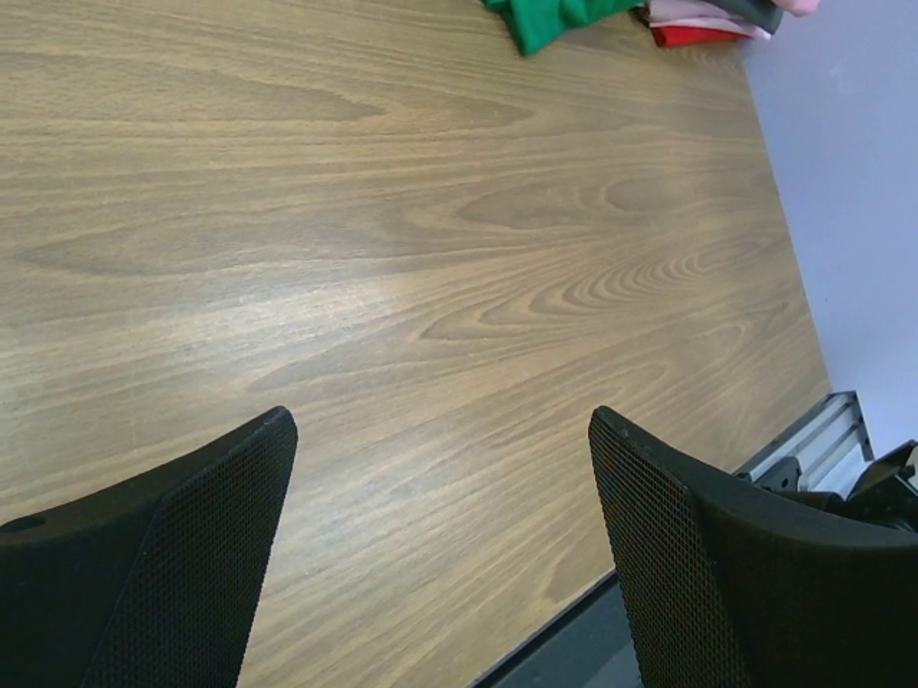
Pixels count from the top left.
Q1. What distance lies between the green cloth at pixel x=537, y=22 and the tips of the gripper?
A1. 363 millimeters.

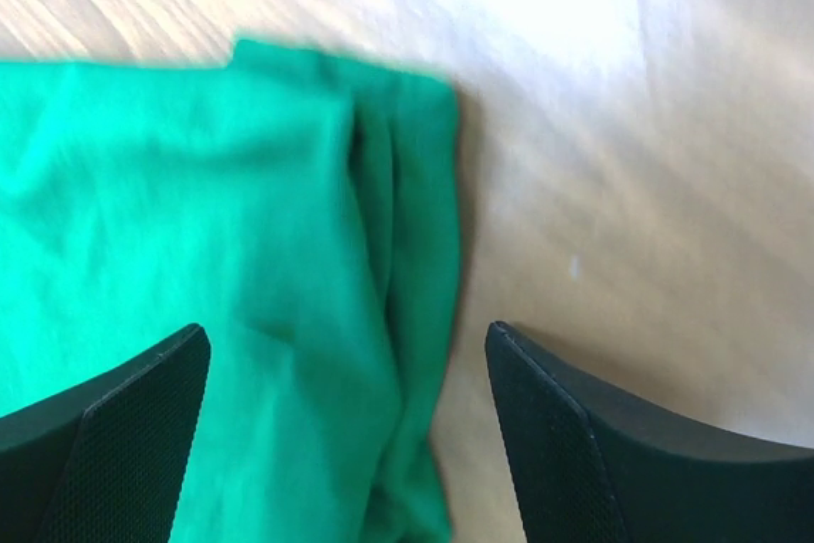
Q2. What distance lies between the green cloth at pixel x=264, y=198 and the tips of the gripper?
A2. 48 millimeters.

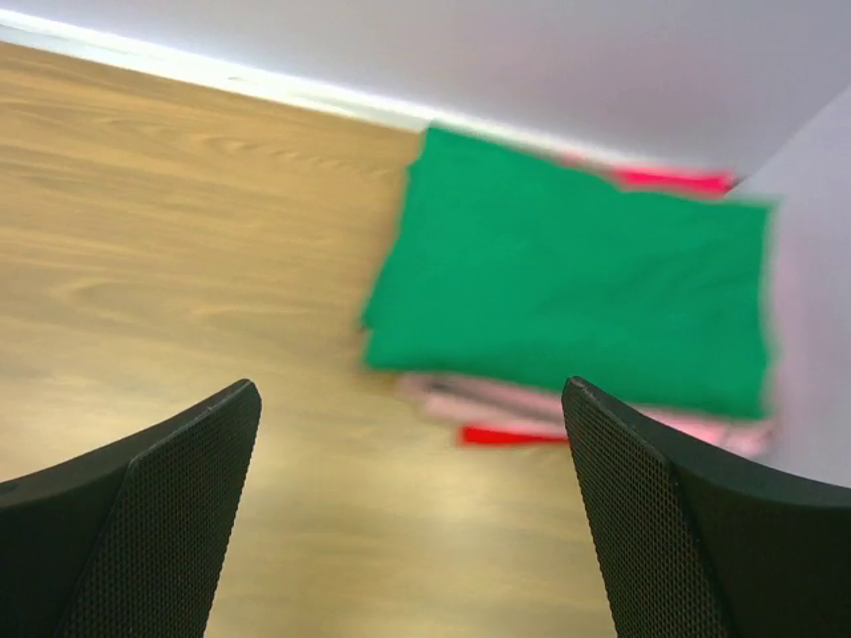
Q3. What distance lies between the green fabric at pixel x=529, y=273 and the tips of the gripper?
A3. 240 millimeters.

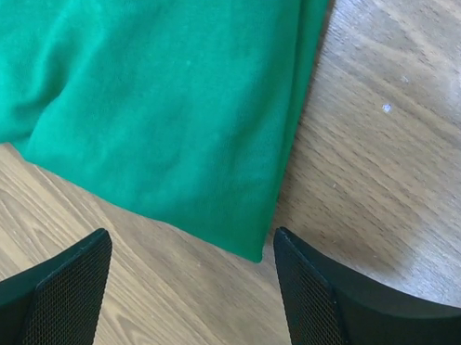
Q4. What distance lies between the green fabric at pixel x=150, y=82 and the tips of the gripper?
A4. 64 millimeters.

